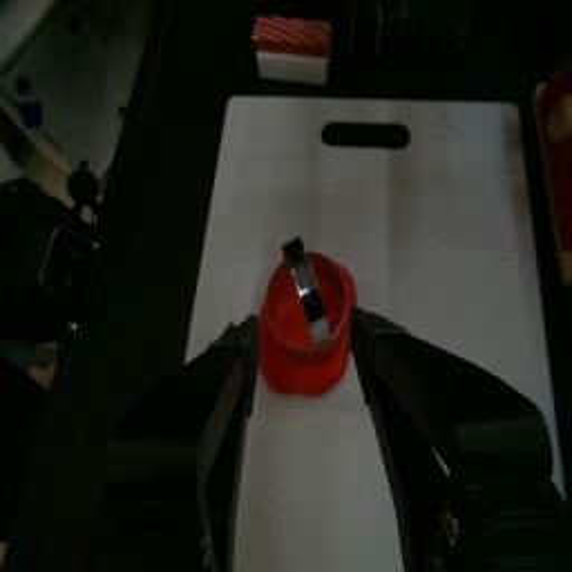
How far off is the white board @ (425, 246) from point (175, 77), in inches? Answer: 11.1 in
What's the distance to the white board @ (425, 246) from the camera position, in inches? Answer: 11.0 in
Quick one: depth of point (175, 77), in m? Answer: 0.364 m
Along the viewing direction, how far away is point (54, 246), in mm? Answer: 265 mm
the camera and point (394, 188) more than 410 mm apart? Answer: nope
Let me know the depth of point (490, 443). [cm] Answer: 7.0 cm
